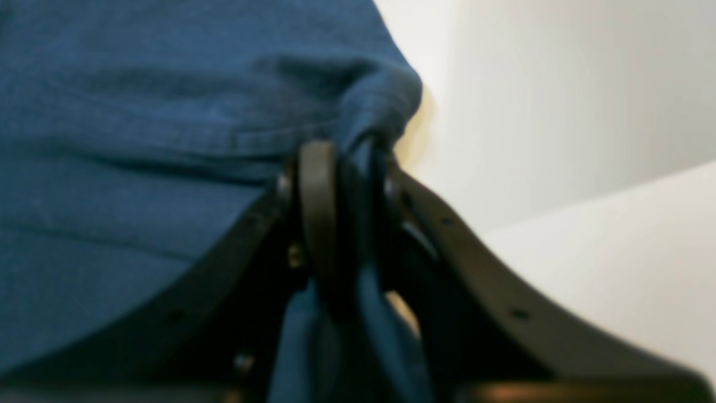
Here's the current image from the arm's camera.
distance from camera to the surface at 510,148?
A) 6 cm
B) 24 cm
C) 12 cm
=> C) 12 cm
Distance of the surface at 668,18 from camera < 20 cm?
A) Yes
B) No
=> A) Yes
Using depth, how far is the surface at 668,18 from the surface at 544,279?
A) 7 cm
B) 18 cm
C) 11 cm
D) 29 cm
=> C) 11 cm
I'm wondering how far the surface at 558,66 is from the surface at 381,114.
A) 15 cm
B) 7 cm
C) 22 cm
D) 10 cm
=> B) 7 cm
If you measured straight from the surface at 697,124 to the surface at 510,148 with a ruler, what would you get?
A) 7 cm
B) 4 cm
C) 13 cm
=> A) 7 cm
